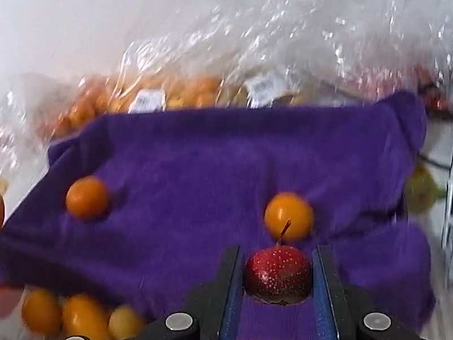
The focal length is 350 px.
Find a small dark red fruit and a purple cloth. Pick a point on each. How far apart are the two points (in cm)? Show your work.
Small dark red fruit: at (278, 273), depth ≈ 10.8 cm
Purple cloth: at (191, 181), depth ≈ 31.1 cm
Gap across the image ≈ 8.2 cm
Depth gap = 31.1 − 10.8 = 20.3 cm
Total distance = √(gap across the image² + depth gap²) = √(8.2² + 20.3²) = 21.9 cm
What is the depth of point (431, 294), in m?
0.19
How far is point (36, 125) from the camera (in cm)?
39.0
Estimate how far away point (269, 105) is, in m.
0.37
